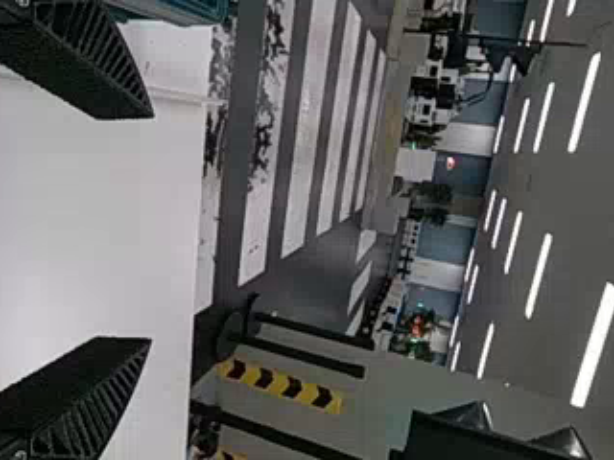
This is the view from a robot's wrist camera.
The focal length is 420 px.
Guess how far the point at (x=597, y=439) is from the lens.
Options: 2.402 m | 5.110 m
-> 2.402 m
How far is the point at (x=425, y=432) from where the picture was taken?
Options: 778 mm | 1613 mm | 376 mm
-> 1613 mm
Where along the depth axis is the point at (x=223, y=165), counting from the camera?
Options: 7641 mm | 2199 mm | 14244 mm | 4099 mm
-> 2199 mm
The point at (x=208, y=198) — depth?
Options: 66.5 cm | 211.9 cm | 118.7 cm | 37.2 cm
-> 211.9 cm
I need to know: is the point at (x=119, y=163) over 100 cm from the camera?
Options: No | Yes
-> No
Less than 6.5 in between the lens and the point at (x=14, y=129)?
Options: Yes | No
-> No
